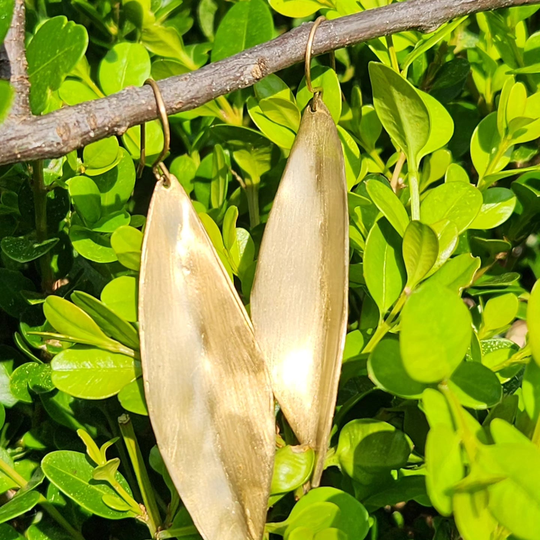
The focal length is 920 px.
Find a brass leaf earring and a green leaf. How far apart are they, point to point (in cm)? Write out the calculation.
Brass leaf earring: at (305, 276), depth ≈ 18.6 cm
Green leaf: at (399, 110), depth ≈ 18.3 cm
Difference in the image plane ≈ 3.8 cm
Depth difference = 18.6 − 18.3 = 0.3 cm
Straight-line distance = √(difference in the image plane² + depth difference²) = √(3.8² + 0.3²) = 3.8 cm
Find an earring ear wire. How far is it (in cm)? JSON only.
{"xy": [166, 142], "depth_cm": 18.3}
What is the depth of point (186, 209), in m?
0.179
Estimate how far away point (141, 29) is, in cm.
22.5
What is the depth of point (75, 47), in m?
0.180
